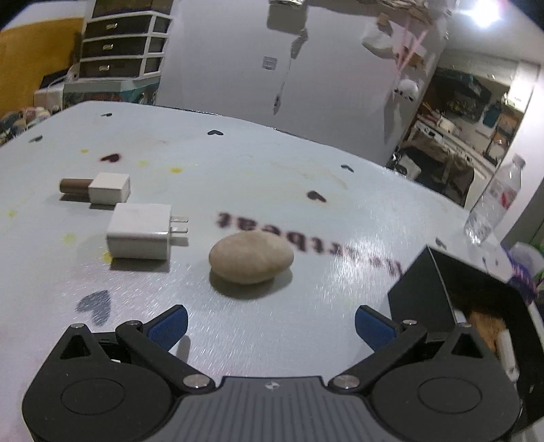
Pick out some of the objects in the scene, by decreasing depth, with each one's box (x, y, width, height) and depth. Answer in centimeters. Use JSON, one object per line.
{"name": "white plush toy", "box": [393, 78, 26, 24], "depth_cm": 77.6}
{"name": "white power adapter", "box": [88, 172, 42, 33], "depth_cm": 20.4}
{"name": "brown and white object", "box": [59, 173, 71, 32], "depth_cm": 20.3}
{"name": "beige stone", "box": [209, 230, 85, 54], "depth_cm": 18.4}
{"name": "white power adapter", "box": [106, 203, 82, 57], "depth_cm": 17.0}

